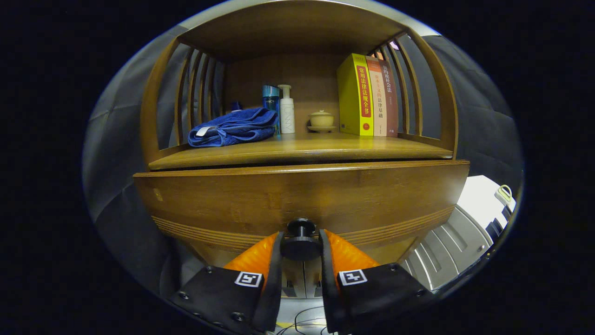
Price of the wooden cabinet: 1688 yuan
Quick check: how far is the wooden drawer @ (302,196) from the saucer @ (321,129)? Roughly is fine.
14 inches

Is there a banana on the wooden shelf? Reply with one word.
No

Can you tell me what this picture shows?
A gripper with black and orange fingers faces a wooden shelf holding a blue cloth, bottles, a small lidded cup and some thick books.

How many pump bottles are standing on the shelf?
Just one

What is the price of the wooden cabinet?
The wooden cabinet costs 1688 yuan.

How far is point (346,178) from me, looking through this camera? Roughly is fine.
5 inches

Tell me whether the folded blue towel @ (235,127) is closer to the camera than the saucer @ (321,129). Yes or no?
yes

